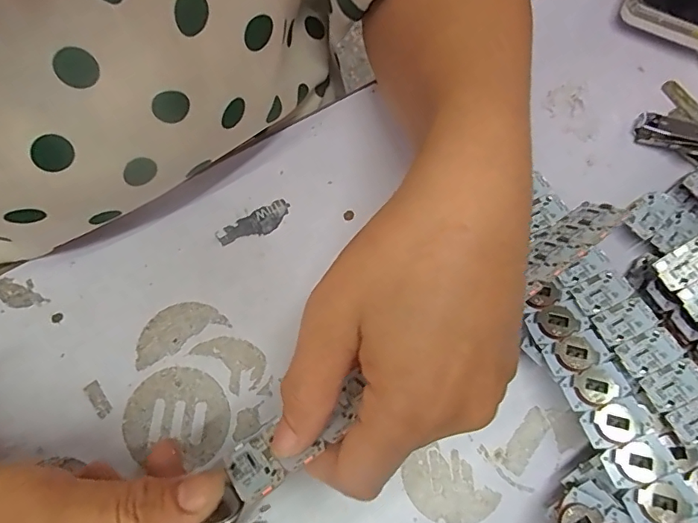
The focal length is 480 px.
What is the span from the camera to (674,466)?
0.704ft

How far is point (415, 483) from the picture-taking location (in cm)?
24.5

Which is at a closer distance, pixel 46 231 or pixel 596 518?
pixel 596 518

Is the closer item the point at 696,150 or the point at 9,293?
the point at 9,293

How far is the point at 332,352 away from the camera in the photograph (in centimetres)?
16.7

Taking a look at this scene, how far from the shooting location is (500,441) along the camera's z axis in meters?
0.252

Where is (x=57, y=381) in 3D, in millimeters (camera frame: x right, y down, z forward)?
(-157, 65, 255)

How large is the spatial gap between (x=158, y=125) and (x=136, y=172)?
2.7cm

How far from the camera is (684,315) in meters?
0.244

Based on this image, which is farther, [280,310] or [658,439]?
[280,310]

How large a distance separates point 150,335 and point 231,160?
4.55 inches

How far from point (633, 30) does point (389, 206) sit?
0.283 metres

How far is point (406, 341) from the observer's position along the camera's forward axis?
0.151 m

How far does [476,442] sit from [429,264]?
142 mm

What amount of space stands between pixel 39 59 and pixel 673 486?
31.3 cm

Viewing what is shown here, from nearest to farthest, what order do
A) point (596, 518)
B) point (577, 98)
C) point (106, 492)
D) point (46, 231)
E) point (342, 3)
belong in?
point (106, 492) → point (596, 518) → point (46, 231) → point (342, 3) → point (577, 98)

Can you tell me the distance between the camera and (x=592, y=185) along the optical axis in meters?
0.309

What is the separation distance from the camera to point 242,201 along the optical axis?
0.292 m

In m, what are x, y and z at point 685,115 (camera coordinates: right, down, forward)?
(0.215, -0.092, 0.313)

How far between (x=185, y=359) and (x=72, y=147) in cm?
12.0

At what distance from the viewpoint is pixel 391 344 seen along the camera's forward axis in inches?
5.99

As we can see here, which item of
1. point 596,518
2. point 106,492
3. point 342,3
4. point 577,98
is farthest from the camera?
point 577,98

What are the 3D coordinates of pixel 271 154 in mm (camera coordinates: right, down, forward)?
(-49, -66, 303)
